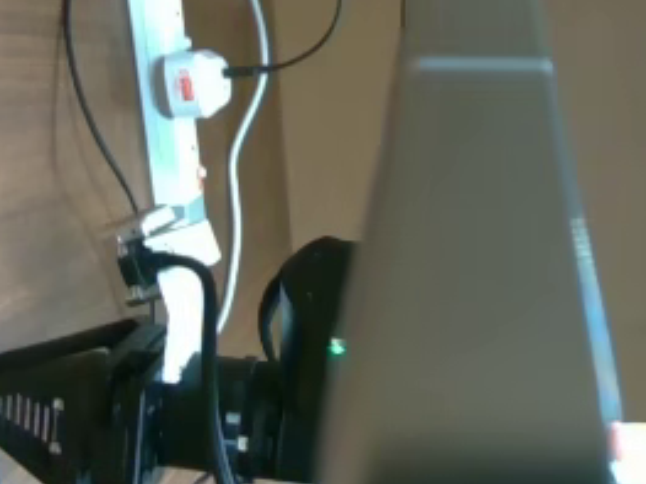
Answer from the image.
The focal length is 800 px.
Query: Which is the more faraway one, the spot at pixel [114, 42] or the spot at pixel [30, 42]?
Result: Between the spot at pixel [114, 42] and the spot at pixel [30, 42], the greater distance from the camera belongs to the spot at pixel [114, 42].
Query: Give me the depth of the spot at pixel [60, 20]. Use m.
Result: The range from the camera to the spot at pixel [60, 20] is 0.519 metres.
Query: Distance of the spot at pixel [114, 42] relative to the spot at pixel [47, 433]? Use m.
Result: The vector from the spot at pixel [47, 433] to the spot at pixel [114, 42] has a length of 0.303 metres.
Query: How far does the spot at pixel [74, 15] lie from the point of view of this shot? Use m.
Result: In this image, the depth of the spot at pixel [74, 15] is roughly 0.535 metres.
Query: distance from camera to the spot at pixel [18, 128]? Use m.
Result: The camera is separated from the spot at pixel [18, 128] by 0.474 metres.
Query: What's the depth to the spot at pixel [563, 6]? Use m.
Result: The camera sees the spot at pixel [563, 6] at a depth of 0.947 metres.
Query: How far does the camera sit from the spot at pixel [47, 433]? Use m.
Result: From the viewpoint of this photo, the spot at pixel [47, 433] is 0.390 metres away.
